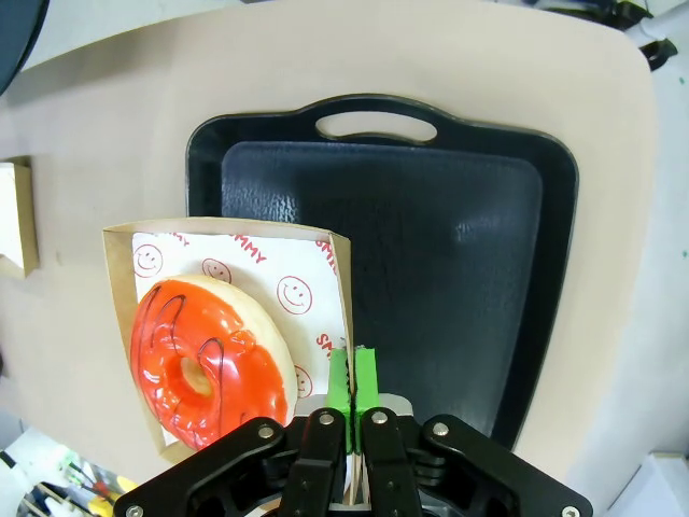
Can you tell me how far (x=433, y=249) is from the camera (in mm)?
283

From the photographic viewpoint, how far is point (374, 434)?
9.4 centimetres

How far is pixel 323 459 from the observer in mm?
84

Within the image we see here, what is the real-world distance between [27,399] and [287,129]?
645mm

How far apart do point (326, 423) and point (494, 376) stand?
24.4cm

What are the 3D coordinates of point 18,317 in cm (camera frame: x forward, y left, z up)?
(42.1, 48.3, -7.3)

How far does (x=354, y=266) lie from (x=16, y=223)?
404 millimetres

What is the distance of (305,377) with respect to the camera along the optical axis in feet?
0.55

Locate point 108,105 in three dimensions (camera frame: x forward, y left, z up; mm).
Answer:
(303, 232, 156)

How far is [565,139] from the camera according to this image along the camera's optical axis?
24.5 cm

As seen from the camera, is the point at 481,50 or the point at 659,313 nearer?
the point at 481,50

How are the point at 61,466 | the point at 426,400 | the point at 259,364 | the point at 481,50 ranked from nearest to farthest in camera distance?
the point at 259,364 → the point at 481,50 → the point at 426,400 → the point at 61,466

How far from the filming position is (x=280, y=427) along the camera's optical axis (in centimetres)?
9.8

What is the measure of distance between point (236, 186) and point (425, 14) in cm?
19.8

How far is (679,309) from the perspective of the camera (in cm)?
80.2

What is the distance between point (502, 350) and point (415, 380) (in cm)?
7.7

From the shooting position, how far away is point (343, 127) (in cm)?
27.1

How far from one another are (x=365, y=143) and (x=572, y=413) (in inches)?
11.71

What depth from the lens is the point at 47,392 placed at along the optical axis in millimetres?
455

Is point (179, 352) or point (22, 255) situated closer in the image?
point (179, 352)

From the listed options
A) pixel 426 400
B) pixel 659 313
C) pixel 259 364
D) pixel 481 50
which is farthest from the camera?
pixel 659 313

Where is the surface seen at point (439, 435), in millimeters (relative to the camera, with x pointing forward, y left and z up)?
(93, -23, -44)

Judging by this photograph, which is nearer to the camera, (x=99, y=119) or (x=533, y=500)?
(x=533, y=500)
